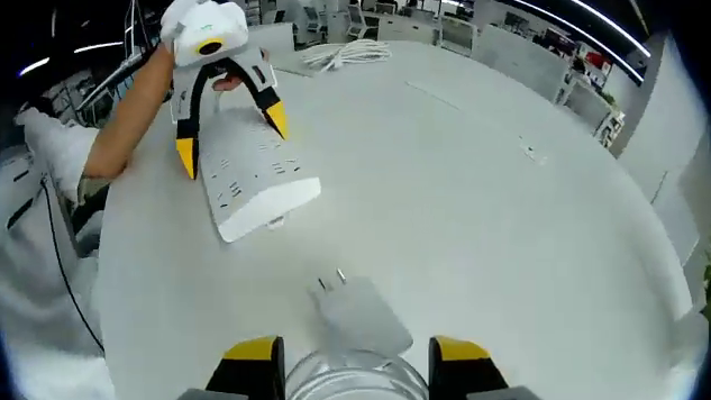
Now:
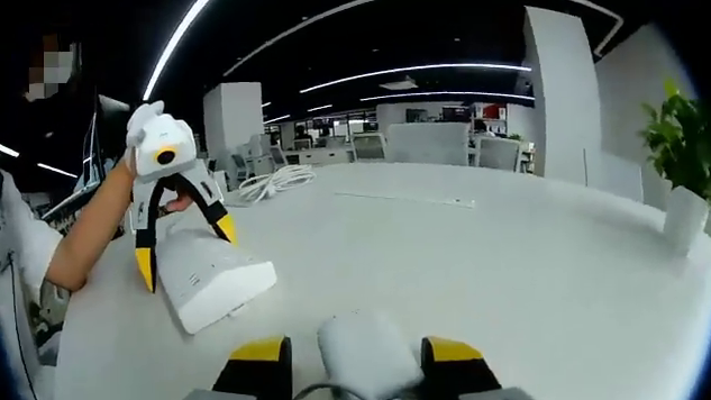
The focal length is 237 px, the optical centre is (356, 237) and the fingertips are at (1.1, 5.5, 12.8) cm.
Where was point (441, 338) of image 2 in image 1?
[449, 338]
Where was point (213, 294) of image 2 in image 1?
[253, 210]
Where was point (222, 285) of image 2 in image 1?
[263, 202]
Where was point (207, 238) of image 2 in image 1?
[256, 126]
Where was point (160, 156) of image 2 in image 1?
[202, 48]
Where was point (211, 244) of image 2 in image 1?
[259, 135]
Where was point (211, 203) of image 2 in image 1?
[262, 89]
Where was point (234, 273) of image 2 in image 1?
[276, 191]
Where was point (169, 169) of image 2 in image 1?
[214, 56]
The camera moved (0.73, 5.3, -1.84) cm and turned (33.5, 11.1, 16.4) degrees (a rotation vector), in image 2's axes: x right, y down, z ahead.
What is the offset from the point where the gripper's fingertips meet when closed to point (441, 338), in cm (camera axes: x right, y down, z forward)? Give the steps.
Match in image 1: (449, 338)
Lens distortion: large, but it mostly cancels out here
With the camera's turn undone = (449, 338) rotated by (-33.5, -11.1, -16.4) degrees = (494, 516)
Parallax in y = 516 - 338 = 178 px
Pixels from centre = 516 - 237 = 279 px
Depth = (focal length * move down - pixels from centre * move ahead) / parallax = (237 * 5.3 - 279 * (-1.84)) / 178 = (1256.1 - (-513.36)) / 178 = 1769.46 / 178 = 9.9 cm
Right of the camera ≈ 4.0 cm
Down from the camera ≈ 4.8 cm
Offset = (right, down, depth) - fingertips = (4.0, 4.8, 9.9) - (1.1, 5.5, 12.8) = (2.9, -0.7, -2.9) cm
Between the fingers? maybe
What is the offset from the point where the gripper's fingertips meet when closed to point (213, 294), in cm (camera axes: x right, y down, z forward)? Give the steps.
Match in image 1: (253, 210)
Lens distortion: too large to triangulate
Estimated depth ≈ 14.4 cm
Right of the camera ≈ -10.2 cm
Down from the camera ≈ 4.1 cm
Offset = (right, down, depth) - fingertips = (-10.2, 4.1, 14.4) - (1.1, 5.5, 12.8) = (-11.3, -1.4, 1.6) cm
Between the fingers? no
